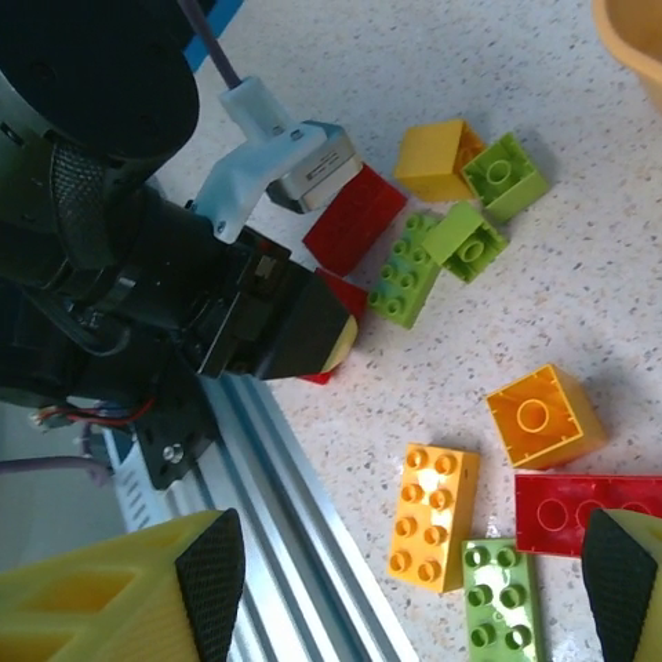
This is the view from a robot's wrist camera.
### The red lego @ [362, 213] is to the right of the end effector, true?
No

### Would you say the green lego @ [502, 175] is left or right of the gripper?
Right

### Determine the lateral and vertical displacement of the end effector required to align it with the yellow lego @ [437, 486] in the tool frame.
1.4 cm right, 10.3 cm down

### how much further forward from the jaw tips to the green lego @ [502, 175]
22.4 cm

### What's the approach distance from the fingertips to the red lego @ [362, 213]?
25.3 cm

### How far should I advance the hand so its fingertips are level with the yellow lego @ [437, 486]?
12.9 cm

